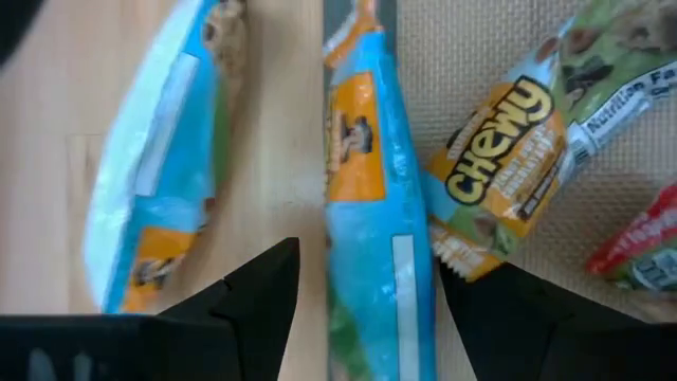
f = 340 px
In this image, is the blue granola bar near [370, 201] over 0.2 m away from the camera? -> No
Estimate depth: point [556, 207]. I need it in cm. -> 10.1 cm
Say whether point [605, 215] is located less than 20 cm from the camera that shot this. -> Yes
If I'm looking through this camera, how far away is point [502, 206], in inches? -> 3.2 in
